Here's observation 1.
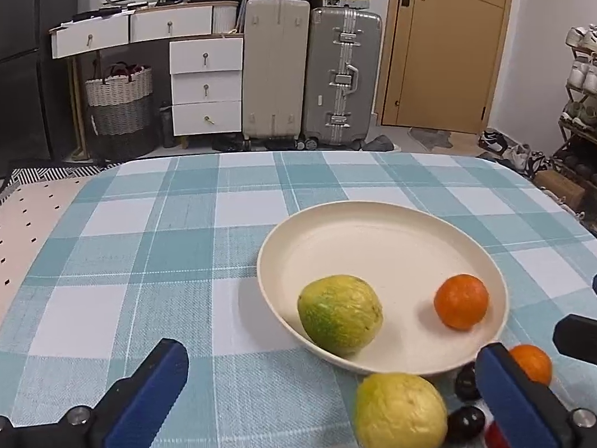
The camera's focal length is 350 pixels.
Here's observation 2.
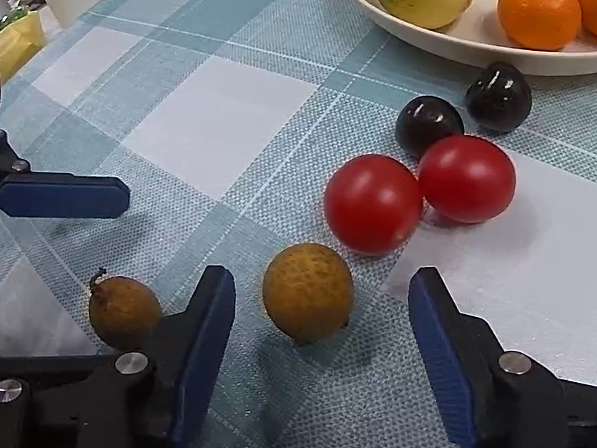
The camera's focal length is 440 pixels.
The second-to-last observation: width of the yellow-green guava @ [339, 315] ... 6.0 cm.
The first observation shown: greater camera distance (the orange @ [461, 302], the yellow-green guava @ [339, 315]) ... The orange.
